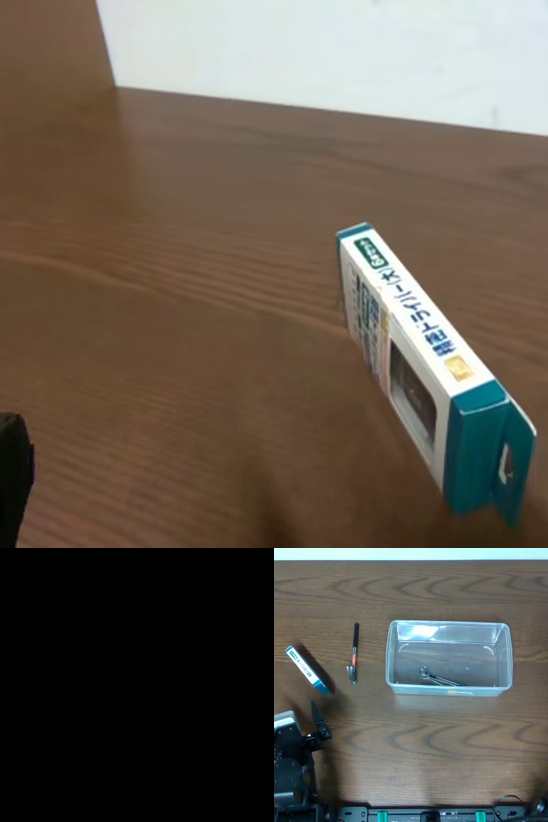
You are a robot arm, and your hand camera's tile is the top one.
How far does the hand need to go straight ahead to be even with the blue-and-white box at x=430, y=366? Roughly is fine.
11 centimetres

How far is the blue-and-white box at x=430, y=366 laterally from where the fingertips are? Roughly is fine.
right 4 centimetres

